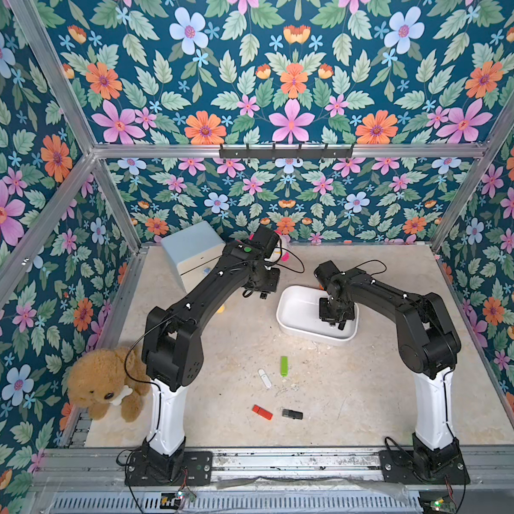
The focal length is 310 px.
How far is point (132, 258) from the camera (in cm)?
124.6
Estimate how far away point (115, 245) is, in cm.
114.8
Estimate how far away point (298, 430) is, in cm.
81.4
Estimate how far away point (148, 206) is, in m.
1.138
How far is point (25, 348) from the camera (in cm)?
73.4
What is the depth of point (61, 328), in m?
0.854
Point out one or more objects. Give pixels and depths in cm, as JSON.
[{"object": "black silver usb drive", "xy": [288, 413], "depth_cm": 83.1}, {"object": "red usb drive", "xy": [265, 413], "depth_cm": 83.1}]
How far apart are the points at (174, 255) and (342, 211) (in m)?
0.619
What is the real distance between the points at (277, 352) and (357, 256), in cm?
50.1
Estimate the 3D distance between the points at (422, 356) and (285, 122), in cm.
71.1
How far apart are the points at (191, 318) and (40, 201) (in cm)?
56.2
